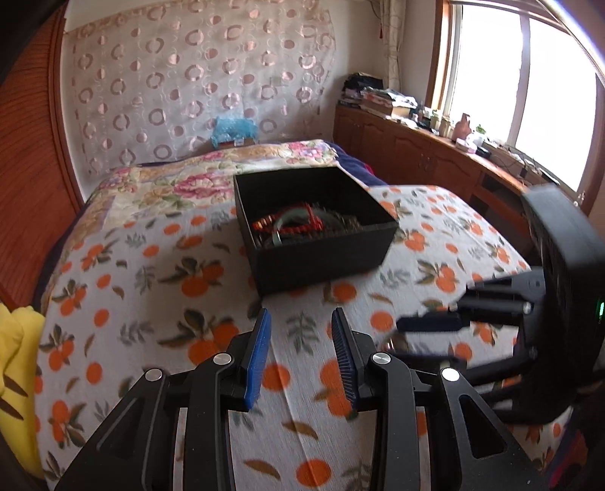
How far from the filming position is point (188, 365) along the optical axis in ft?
0.47

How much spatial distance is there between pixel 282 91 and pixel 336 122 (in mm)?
623

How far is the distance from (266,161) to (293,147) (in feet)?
0.85

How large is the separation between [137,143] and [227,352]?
2.09 metres

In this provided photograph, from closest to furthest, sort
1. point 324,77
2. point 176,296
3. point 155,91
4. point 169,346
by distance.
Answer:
point 169,346 < point 176,296 < point 155,91 < point 324,77

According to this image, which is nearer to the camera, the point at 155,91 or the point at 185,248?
the point at 185,248

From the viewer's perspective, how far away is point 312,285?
207 millimetres

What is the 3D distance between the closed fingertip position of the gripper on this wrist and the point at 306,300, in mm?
64

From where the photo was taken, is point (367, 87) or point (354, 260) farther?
point (367, 87)

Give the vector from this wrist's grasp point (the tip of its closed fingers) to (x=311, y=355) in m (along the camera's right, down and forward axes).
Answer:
(0.007, 0.037, 0.028)

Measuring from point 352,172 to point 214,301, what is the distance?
3.639 feet

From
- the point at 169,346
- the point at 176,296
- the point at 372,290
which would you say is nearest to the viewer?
the point at 169,346

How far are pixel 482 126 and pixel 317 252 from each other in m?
1.71

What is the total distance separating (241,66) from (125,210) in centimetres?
149.2

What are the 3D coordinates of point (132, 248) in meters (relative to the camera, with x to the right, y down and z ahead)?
(-0.198, -0.010, 0.219)

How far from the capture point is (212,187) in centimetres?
90.7

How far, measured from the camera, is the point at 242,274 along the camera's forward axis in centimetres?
20.9

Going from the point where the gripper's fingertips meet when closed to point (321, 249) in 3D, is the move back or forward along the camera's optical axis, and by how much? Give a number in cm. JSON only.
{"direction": "forward", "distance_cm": 4.5}

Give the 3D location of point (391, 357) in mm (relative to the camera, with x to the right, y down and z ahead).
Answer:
(34, 38, 77)

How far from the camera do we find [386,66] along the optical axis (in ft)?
4.74

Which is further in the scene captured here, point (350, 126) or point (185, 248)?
point (350, 126)

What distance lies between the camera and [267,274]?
6.82 inches

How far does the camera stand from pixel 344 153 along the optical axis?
4.303ft

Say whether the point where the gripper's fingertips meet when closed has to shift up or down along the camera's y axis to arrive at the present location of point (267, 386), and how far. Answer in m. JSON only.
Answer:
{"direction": "down", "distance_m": 0.053}

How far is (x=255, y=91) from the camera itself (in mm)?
1556

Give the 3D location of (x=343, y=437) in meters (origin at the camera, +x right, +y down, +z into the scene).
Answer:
(0.027, 0.117, 0.115)

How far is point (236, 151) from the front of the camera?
1.19 meters
